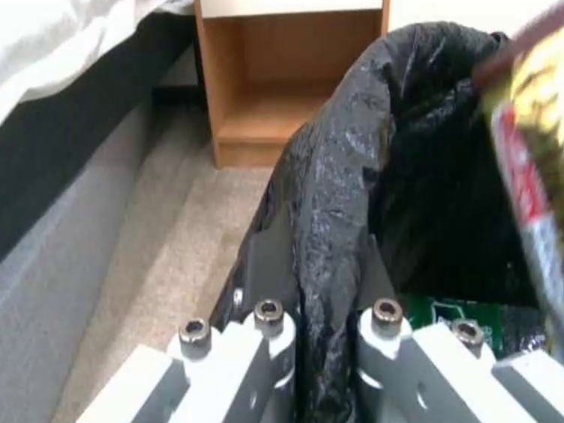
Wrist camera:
Between point (x=292, y=54) and point (x=362, y=191), the more distant from the lens is point (x=292, y=54).
A straight line from point (x=120, y=282) to point (x=108, y=121) would be 21.8 centimeters long.
Along the camera's viewing axis, point (x=108, y=121) is 61.2 centimeters out.
